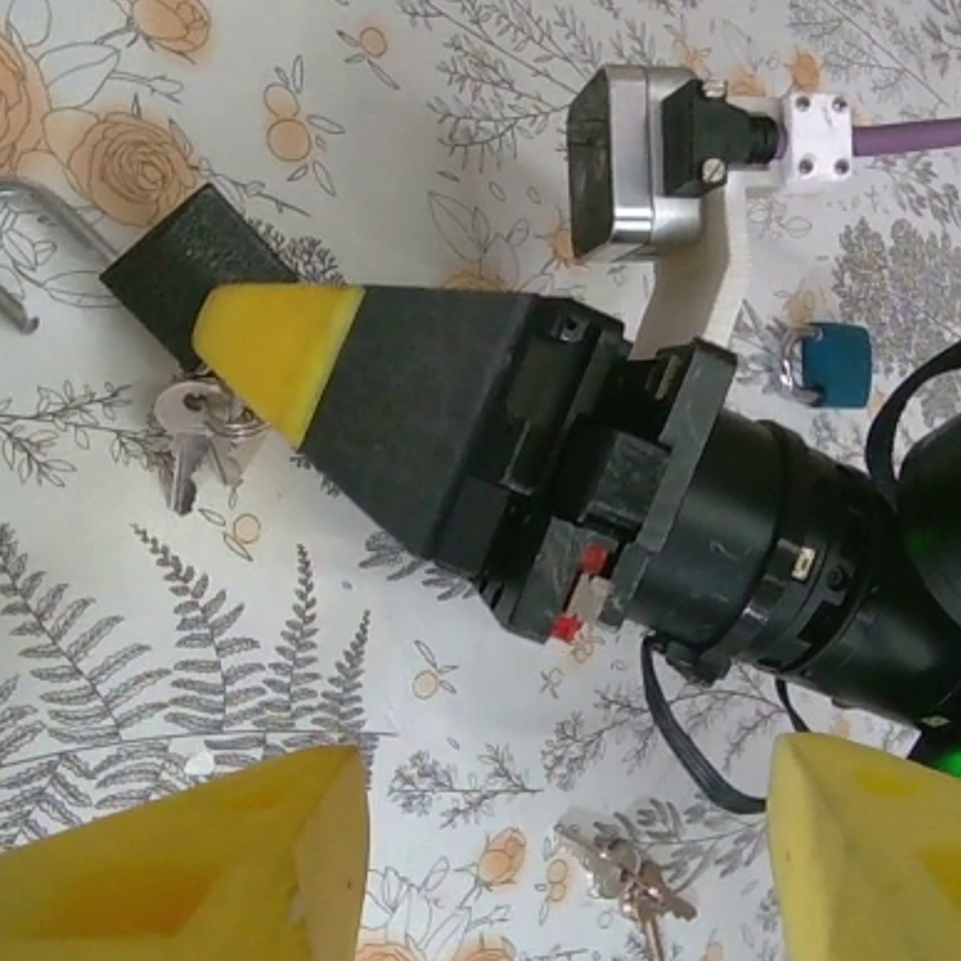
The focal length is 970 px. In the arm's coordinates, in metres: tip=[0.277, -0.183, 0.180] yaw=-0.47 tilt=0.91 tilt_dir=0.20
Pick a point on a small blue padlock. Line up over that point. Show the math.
Small blue padlock: pixel (828, 358)
Spot straight below the gripper: (34, 631)
Error right in the picture ≈ 0.304 m
Error up in the picture ≈ 0.085 m
Picture right, in the arm's axes = (cos(yaw), sin(yaw)) = (cos(-0.47), sin(-0.47)) = (0.892, -0.453)
Picture up, in the arm's axes = (-sin(yaw), cos(yaw)) = (0.453, 0.892)
Move = error right * picture right + error up * picture up = 0.304 * (0.892, -0.453) + 0.085 * (0.453, 0.892) = (0.310, -0.062) m
New position = tip + move = (0.277, -0.183) + (0.310, -0.062) = (0.587, -0.245) m
Length of the move = sqrt(0.310^2 + (-0.062)^2) = 0.316 m
Lined up already (within 0.02 m)? 0.316 >= 0.02, so no
